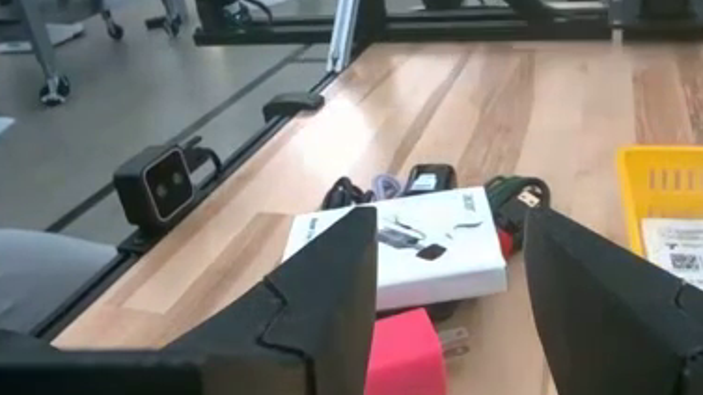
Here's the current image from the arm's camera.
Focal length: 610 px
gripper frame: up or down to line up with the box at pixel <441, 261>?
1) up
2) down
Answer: 2)
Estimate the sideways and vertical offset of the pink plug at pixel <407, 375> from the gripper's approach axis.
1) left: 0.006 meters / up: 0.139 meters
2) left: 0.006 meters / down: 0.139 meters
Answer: 2)
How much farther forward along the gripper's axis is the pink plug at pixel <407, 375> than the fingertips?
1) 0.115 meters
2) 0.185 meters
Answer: 1)
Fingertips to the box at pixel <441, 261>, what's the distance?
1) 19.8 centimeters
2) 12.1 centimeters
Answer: 1)
